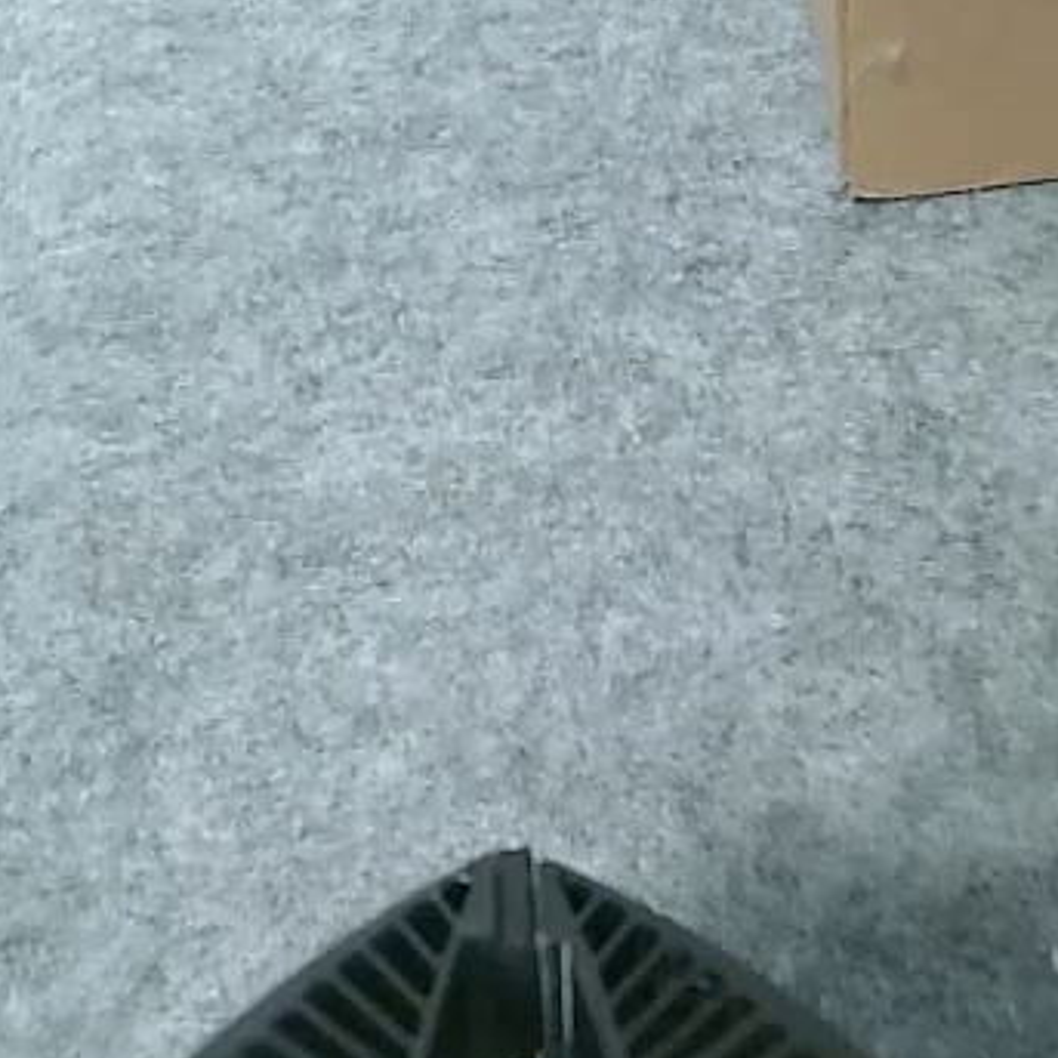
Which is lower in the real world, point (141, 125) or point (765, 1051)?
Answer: point (141, 125)
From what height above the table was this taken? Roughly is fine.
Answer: ~18 cm
